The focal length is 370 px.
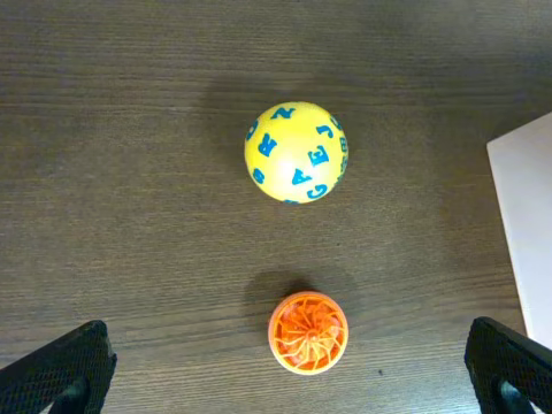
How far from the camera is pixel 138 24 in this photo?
0.286 meters

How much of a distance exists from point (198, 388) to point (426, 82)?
28.8 cm

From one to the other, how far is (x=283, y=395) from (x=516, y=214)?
0.692 ft

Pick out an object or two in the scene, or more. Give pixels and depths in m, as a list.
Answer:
- orange ribbed ball (308, 332): 0.234 m

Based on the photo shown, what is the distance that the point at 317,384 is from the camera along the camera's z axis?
258mm

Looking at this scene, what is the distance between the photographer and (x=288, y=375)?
0.258 metres

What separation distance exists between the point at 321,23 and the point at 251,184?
145mm

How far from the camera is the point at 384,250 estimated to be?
0.906ft

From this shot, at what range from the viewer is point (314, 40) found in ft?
0.973

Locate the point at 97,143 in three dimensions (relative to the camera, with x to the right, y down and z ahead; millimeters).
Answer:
(-127, -45, 271)

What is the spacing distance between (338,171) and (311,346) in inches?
4.36

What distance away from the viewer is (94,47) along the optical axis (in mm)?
281

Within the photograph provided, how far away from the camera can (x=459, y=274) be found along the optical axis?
278 millimetres

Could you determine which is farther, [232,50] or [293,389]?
[232,50]

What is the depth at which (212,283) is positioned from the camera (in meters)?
0.263

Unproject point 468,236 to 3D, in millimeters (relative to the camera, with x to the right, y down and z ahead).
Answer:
(150, 23, 283)
